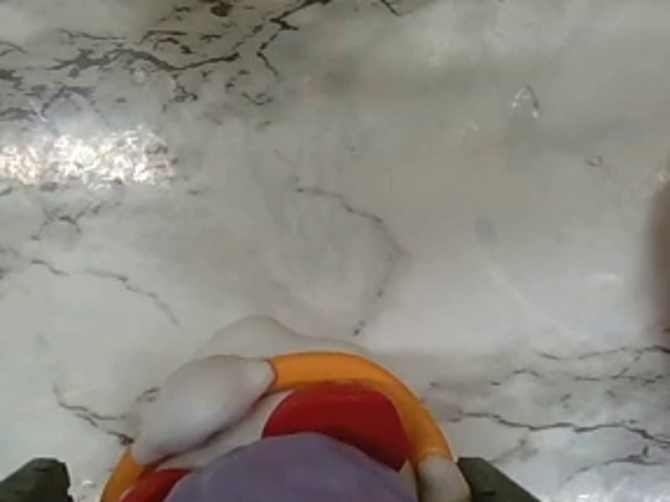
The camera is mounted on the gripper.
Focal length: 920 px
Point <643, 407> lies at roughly 16.8 cm from the camera.
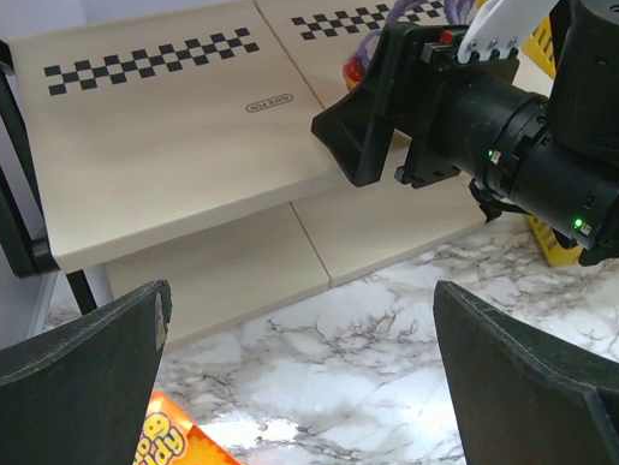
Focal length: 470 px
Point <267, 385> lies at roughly 50.1 cm from the camera.
